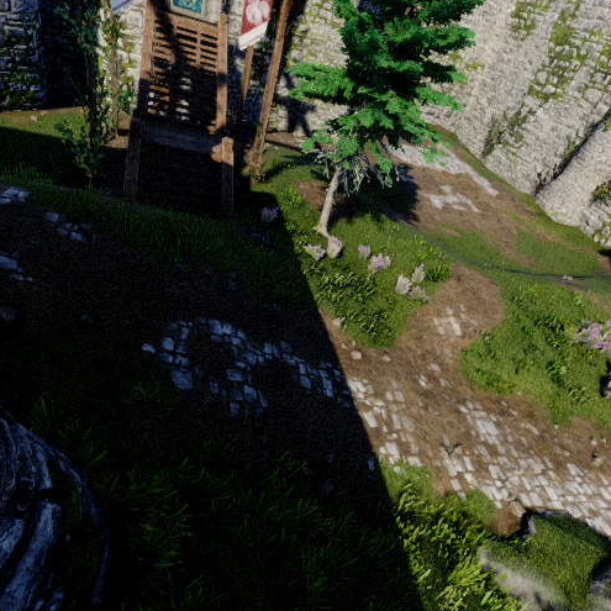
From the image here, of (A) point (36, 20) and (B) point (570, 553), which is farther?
(A) point (36, 20)

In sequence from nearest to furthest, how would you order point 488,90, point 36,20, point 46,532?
point 46,532 → point 36,20 → point 488,90

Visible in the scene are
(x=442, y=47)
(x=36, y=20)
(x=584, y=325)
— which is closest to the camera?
(x=442, y=47)

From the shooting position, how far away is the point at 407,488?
8.45m

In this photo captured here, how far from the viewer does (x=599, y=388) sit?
44.4 feet

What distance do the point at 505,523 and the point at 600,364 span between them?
28.8 feet

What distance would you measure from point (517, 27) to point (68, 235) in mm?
39330

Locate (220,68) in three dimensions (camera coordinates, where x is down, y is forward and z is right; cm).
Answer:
(-987, 1749, -366)

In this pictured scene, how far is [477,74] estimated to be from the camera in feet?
122

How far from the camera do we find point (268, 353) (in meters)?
8.96

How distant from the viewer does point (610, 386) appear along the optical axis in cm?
1324

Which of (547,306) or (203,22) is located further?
(203,22)

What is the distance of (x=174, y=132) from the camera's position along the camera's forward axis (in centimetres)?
1506

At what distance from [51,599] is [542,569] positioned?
861 cm

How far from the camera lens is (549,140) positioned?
1180 inches

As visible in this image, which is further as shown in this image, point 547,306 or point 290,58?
point 290,58

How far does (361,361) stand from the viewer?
35.6 feet

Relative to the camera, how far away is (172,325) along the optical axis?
780cm

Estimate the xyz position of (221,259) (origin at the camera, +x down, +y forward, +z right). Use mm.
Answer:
(-1112, 10108, -2166)

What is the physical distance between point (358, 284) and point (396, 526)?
795 cm

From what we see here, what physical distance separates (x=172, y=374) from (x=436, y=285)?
1085 centimetres

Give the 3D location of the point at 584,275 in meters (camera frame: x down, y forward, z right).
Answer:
(-1.37, 20.97, 14.11)

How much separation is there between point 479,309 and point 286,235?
733 cm
